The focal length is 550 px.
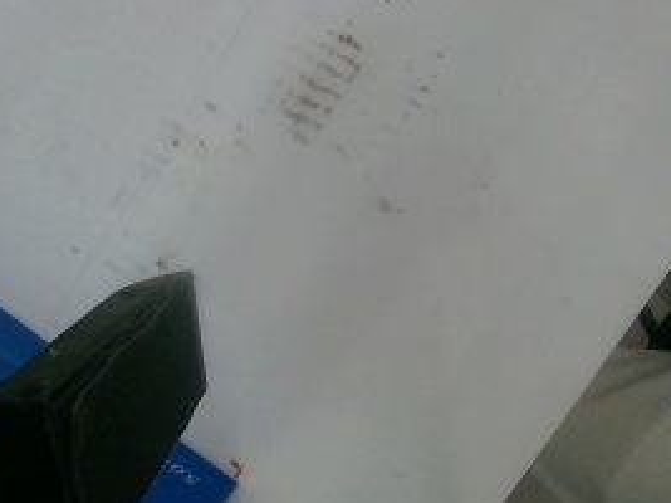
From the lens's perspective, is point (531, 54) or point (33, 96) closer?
point (531, 54)

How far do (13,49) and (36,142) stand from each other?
0.201 ft

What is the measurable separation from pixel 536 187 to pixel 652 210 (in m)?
0.070

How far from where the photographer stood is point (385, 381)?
0.330m

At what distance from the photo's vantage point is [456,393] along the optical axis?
32.4 cm

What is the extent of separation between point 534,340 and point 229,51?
10.15 inches

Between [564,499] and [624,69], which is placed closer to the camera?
[624,69]

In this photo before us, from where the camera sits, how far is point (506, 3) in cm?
32.3

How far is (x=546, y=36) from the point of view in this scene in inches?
12.56

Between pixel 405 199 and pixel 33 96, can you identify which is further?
pixel 33 96

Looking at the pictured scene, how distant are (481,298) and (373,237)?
7.5cm

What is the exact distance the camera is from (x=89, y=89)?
361mm

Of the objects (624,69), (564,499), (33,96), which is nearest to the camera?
(624,69)

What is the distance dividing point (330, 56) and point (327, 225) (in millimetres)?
104

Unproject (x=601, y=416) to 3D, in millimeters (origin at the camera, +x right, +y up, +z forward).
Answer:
(232, -144, 452)

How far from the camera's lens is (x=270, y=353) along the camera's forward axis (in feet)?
1.119

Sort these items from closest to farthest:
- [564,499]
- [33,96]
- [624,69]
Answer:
[624,69]
[33,96]
[564,499]

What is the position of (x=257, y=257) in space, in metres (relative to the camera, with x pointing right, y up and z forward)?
(-0.047, -0.004, 0.343)

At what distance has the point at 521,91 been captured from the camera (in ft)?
1.053

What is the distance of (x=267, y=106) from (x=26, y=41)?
0.534 ft

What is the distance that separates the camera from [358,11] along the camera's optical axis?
13.22 inches

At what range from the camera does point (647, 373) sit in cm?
47.6

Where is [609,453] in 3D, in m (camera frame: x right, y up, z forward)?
(0.231, -0.171, 0.436)
